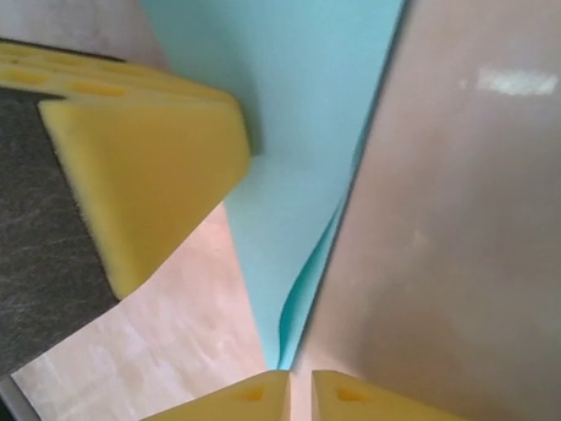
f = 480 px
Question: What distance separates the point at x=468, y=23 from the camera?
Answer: 7.0 centimetres

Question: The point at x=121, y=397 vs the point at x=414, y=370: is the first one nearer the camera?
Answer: no

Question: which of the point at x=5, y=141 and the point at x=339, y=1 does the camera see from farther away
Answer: the point at x=339, y=1

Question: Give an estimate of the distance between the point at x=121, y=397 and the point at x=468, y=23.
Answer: 18.8 centimetres

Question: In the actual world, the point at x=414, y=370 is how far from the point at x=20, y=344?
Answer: 6.6 centimetres

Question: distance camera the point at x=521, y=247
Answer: 7.0 centimetres

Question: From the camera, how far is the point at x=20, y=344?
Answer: 7.1 centimetres

